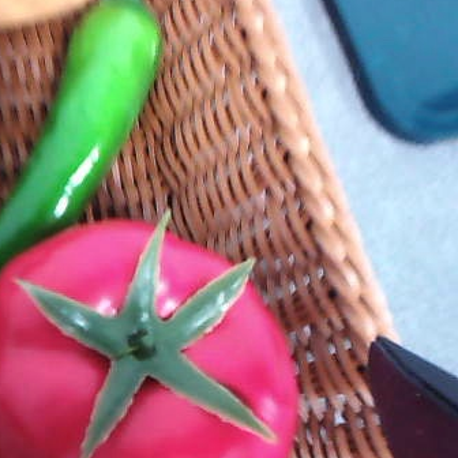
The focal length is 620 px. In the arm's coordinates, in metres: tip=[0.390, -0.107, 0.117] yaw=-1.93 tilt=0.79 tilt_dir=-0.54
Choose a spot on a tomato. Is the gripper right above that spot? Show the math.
Tomato: pixel (134, 379)
Where the gripper would land: (140, 365)
Gap right in the picture ≈ -0.002 m
Gap up in the picture ≈ -0.004 m
Picture right, in the arm's axes = (cos(yaw), sin(yaw)) = (cos(-1.93), sin(-1.93)) = (-0.352, -0.936)
Picture up, in the arm's axes = (-sin(yaw), cos(yaw)) = (0.936, -0.352)
Move = gap right * picture right + gap up * picture up = -0.002 * (-0.352, -0.936) + (-0.004) * (0.936, -0.352) = (-0.003, 0.003) m
Goal = tip + move = (0.390, -0.107) + (-0.003, 0.003) = (0.387, -0.104) m
Length of the move = sqrt((-0.003)^2 + 0.003^2) = 0.004 m
Lined up (within 0.02 m)? 0.004 < 0.02, so yes
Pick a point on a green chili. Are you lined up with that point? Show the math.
Green chili: pixel (64, 153)
Where the gripper would land: (140, 365)
Gap right in the picture ≈ -0.017 m
Gap up in the picture ≈ 0.068 m
Picture right, in the arm's axes = (cos(yaw), sin(yaw)) = (cos(-1.93), sin(-1.93)) = (-0.352, -0.936)
Picture up, in the arm's axes = (-sin(yaw), cos(yaw)) = (0.936, -0.352)
Move = gap right * picture right + gap up * picture up = -0.017 * (-0.352, -0.936) + 0.068 * (0.936, -0.352) = (0.070, -0.008) m
Goal = tip + move = (0.390, -0.107) + (0.070, -0.008) = (0.460, -0.115) m
Length of the move = sqrt(0.070^2 + (-0.008)^2) = 0.070 m
Lined up (within 0.02 m)? 0.070 >= 0.02, so no
